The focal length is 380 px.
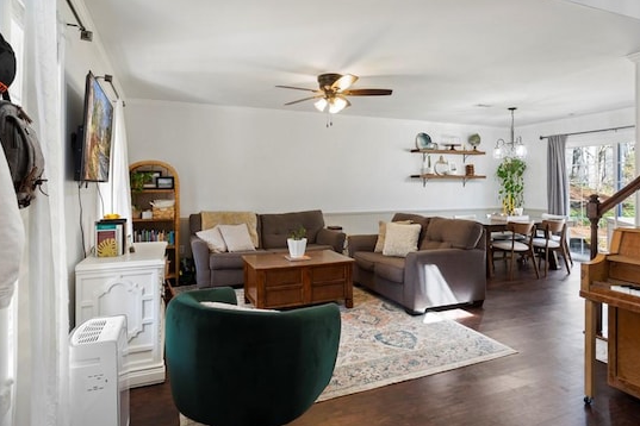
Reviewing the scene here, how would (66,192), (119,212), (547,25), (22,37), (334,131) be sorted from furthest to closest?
(334,131), (119,212), (547,25), (66,192), (22,37)

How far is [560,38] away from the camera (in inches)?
124

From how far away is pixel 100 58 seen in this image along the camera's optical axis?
10.5ft

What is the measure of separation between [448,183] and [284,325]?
21.0 ft

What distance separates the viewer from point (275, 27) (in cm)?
286

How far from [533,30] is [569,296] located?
307cm

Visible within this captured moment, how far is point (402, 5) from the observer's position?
2.54 meters

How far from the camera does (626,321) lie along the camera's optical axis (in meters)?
2.42

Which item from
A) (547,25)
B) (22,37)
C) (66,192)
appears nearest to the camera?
(22,37)

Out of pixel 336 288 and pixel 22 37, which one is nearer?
pixel 22 37

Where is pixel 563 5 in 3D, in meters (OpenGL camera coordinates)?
(1.64, 1.40, -2.59)

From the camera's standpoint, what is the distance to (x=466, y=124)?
285 inches

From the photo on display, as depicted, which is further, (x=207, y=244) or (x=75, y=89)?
(x=207, y=244)

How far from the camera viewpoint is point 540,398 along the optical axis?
2350mm

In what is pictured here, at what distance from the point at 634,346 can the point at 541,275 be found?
3.38m

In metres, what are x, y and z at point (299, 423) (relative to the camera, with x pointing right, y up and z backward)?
(-0.11, -1.16, -2.11)

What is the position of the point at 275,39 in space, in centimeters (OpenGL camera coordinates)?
(-36, 141, -309)

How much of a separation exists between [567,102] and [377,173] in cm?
292

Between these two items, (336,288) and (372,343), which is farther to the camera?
(336,288)

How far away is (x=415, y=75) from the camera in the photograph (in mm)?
4129

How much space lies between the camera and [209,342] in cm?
156

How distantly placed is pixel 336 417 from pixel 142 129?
4.59m

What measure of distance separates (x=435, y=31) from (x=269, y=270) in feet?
8.25
